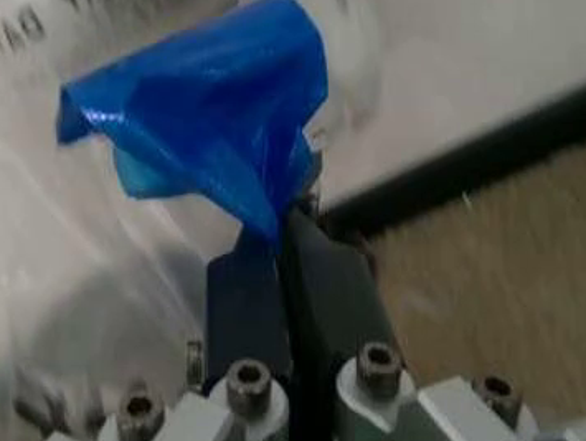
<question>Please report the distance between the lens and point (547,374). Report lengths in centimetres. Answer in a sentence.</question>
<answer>The depth of point (547,374) is 45 cm.</answer>
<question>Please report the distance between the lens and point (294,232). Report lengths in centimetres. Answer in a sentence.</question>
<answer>The depth of point (294,232) is 12 cm.</answer>
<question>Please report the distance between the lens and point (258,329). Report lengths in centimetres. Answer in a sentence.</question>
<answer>The depth of point (258,329) is 10 cm.</answer>
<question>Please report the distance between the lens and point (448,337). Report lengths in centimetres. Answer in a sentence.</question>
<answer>The depth of point (448,337) is 49 cm.</answer>
